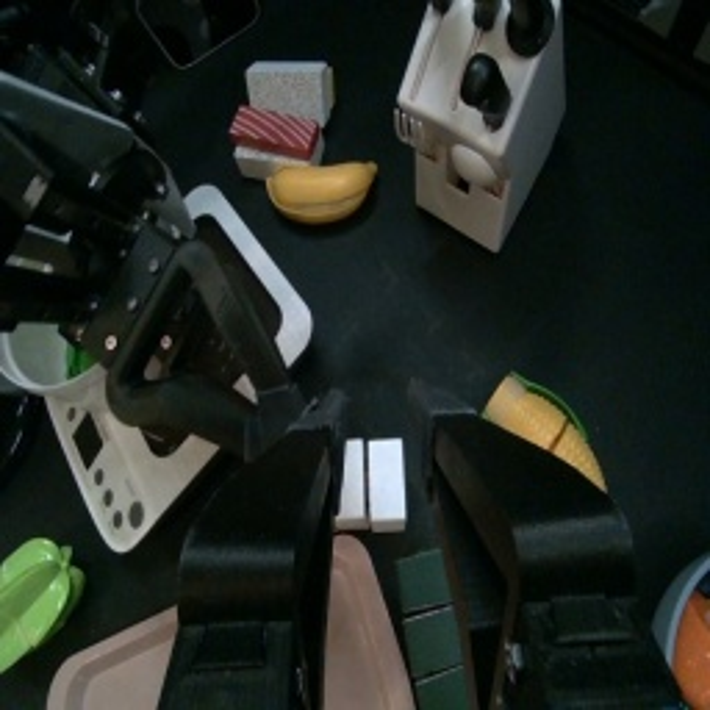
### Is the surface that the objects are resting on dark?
Yes, the surface is dark.

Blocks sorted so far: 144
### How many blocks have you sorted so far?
144 blocks

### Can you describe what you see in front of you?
Your view shows gripper jaws over a dark tabletop with toy food, small blocks, a pale utensil holder, a white device with buttons, and another black robotic gripper on the left.

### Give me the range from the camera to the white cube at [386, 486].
24.3 cm.

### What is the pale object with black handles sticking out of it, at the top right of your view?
A toy knife block

